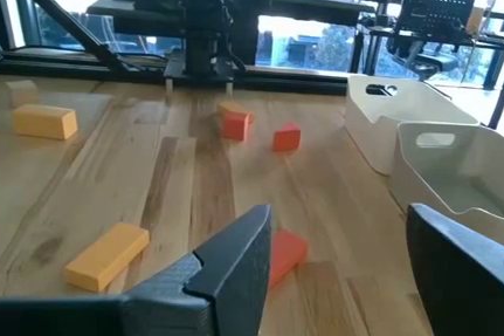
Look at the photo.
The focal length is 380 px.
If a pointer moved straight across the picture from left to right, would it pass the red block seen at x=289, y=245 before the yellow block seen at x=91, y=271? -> no
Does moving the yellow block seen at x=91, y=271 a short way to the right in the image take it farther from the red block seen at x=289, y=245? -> no
